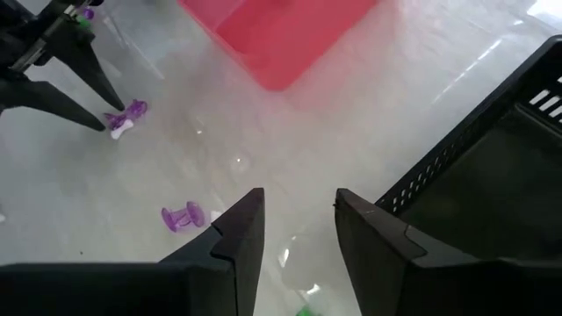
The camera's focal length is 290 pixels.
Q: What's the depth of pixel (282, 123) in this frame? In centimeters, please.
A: 24.6 centimeters.
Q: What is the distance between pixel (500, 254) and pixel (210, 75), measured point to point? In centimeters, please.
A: 27.2 centimeters.
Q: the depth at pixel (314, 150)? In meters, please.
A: 0.232 meters.
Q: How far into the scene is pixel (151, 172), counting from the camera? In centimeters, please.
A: 26.4 centimeters.
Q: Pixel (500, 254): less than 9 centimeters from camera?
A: Nope.
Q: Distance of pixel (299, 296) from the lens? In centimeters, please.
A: 20.4 centimeters.
